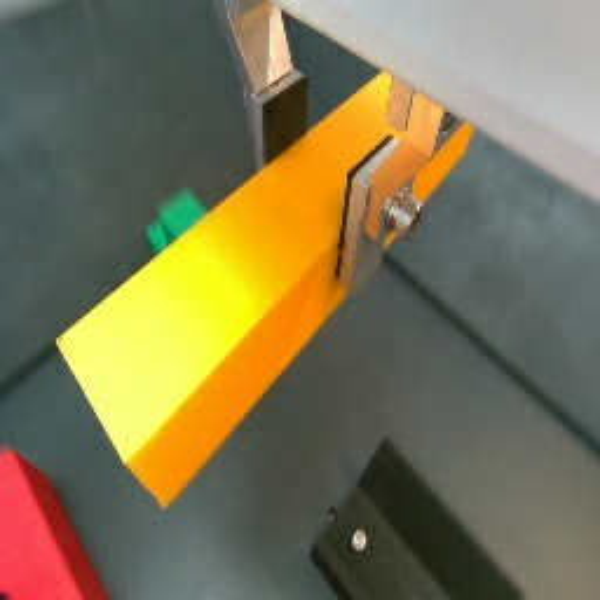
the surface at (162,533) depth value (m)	0.29
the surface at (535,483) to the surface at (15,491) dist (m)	0.41
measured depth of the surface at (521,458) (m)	0.33
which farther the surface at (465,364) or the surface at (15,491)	surface at (465,364)
